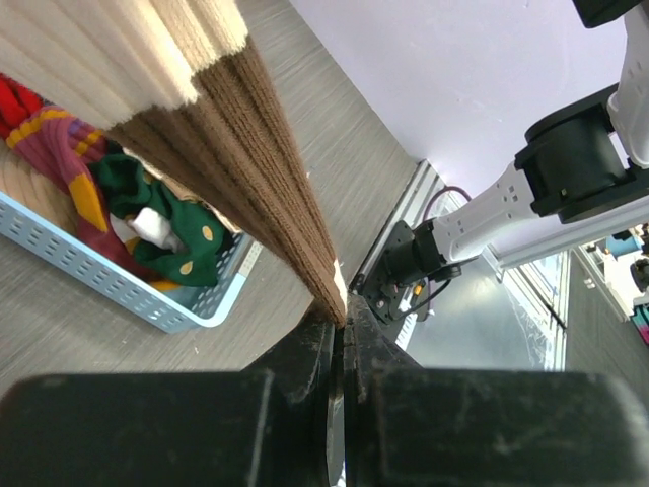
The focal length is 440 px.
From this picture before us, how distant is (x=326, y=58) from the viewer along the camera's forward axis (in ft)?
2.683

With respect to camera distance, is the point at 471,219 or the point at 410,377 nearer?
the point at 410,377

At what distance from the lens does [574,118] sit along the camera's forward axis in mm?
374

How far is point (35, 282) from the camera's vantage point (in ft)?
1.287

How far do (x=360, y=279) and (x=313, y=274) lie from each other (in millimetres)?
562

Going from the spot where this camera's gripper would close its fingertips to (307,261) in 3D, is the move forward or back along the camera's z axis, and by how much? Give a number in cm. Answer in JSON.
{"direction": "back", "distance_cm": 5.4}

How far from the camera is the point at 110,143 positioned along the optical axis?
1.354 ft

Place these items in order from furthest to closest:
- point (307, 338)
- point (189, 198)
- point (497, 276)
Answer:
point (497, 276), point (189, 198), point (307, 338)

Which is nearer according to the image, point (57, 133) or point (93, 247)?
point (57, 133)

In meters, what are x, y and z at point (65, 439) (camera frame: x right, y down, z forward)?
(-0.019, 0.014, 0.032)

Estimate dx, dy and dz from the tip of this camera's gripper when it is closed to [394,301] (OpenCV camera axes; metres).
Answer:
(0.106, 0.072, 0.528)

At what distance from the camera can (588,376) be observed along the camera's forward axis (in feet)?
0.111

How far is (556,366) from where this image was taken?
0.989 metres

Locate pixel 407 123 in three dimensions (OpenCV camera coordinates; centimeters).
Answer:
(16.6, -24.0, 87.1)

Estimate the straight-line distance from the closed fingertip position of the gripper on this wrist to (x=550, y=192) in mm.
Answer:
330

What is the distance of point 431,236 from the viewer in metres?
0.612

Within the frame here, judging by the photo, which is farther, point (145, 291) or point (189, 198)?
point (189, 198)

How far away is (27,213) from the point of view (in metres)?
0.330

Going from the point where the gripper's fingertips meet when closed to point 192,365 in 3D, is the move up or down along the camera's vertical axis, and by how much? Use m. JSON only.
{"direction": "down", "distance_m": 0.107}

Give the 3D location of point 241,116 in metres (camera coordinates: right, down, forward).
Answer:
(-0.015, -0.023, 0.079)

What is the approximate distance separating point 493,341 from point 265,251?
53.0 cm

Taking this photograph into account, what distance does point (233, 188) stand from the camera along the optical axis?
82mm

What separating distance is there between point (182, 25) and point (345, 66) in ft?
2.745

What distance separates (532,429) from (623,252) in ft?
5.648

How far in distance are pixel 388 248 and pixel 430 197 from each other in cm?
22.6

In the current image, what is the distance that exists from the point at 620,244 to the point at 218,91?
1.694m

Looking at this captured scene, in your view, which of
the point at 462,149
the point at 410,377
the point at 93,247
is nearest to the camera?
the point at 410,377
